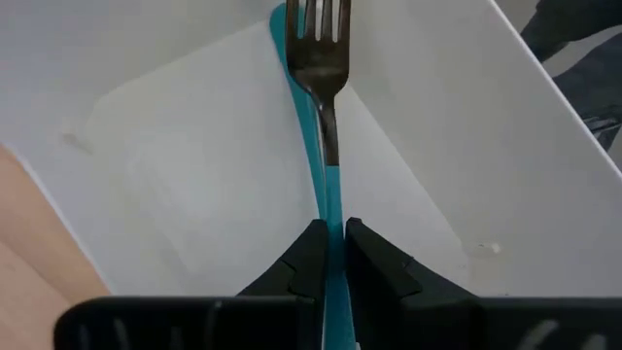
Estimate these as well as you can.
how much further does the gripper need to advance to be level with the white bin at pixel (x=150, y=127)
=> ~0.043 m
Which way is the white bin from the gripper, left or right?
=> left
From the camera's perspective on the wrist, up or down to point at the white bin?
=> up
